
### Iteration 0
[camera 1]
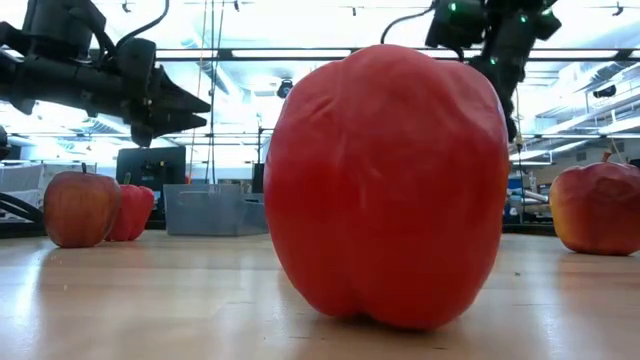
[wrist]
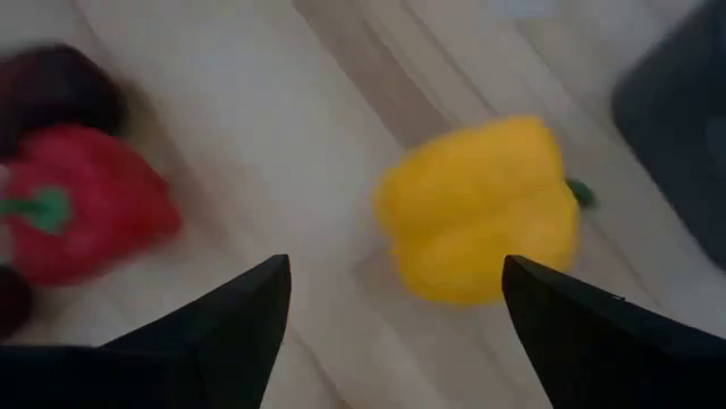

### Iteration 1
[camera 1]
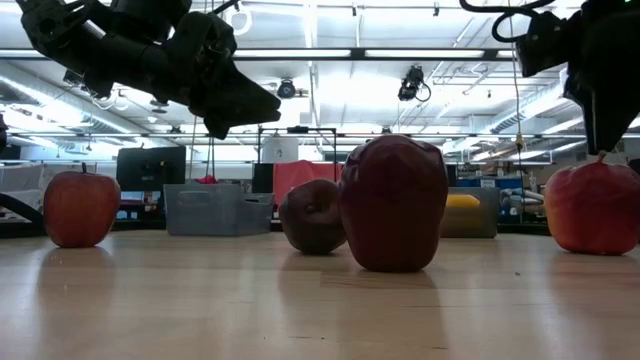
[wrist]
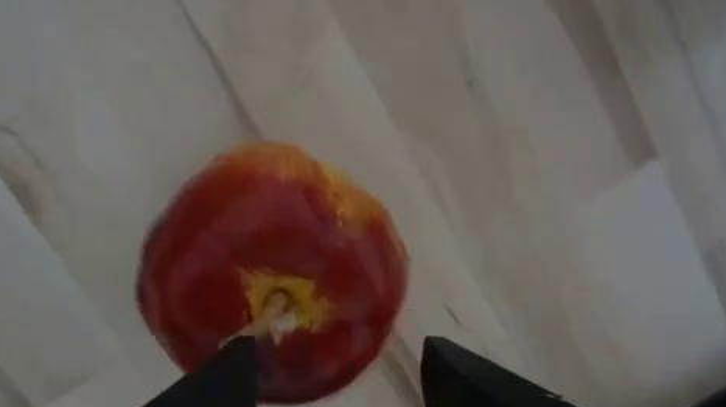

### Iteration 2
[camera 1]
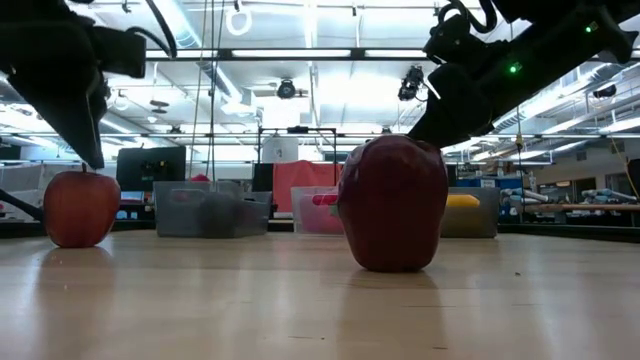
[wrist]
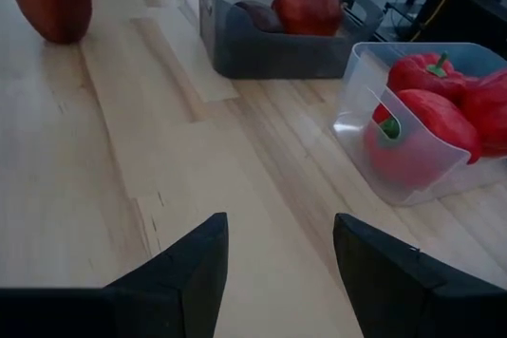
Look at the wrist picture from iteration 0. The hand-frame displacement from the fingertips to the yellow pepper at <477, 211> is 3.3 centimeters right, 0.3 centimeters up and 4.0 centimeters forward.
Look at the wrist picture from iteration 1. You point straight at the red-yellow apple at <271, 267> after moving 1.7 centimeters left and 1.4 centimeters up.
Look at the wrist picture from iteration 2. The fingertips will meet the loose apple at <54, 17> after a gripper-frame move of 20.3 centimeters left, 9.2 centimeters up and 22.8 centimeters forward.
